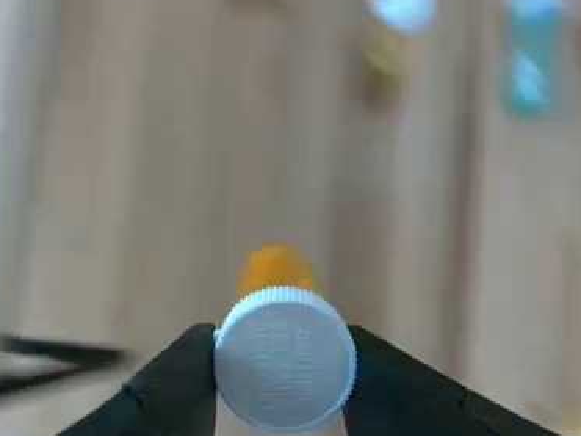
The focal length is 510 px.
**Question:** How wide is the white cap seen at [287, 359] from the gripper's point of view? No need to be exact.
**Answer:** 25 mm

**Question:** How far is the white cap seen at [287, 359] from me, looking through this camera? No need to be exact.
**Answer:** 89 mm

